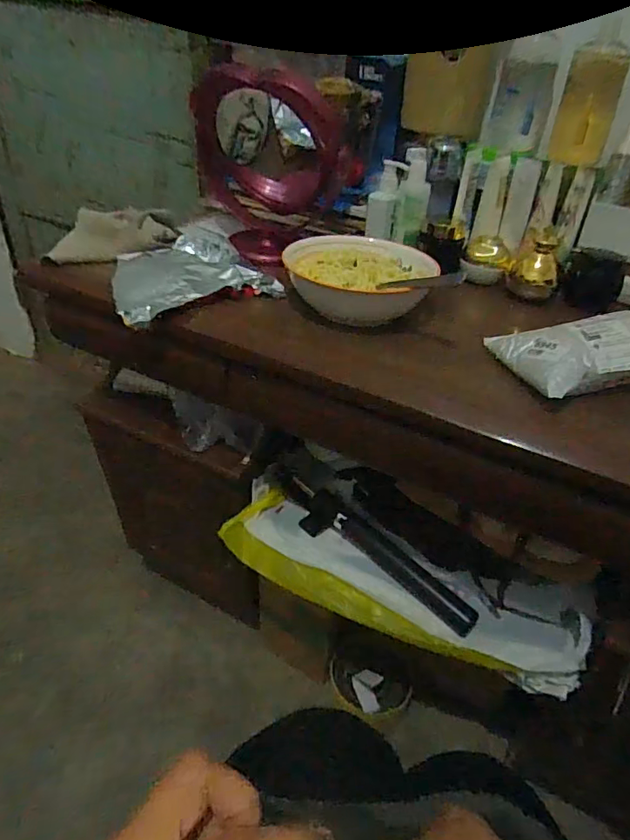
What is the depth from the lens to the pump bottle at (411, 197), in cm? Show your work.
Edge pixels: (421, 147), (406, 245)
True span across the view ≈ 14.1 cm
Apparent span = sqrt((421 - 406)^2 + (245 - 147)^2) = 99 px
Focal length ≈ 510 px
Depth = focal length * true span / apparent span = 510 * 14.1 / 99 = 72.6 cm
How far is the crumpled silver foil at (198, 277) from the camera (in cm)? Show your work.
Edge pixels: (117, 315), (278, 280)
True span across the view ≈ 20.7 cm
Apparent span = sqrt((278 - 117)^2 + (315 - 280)^2) = 165 px
Depth = focal length * true span / apparent span = 510 * 20.7 / 165 = 64.0 cm
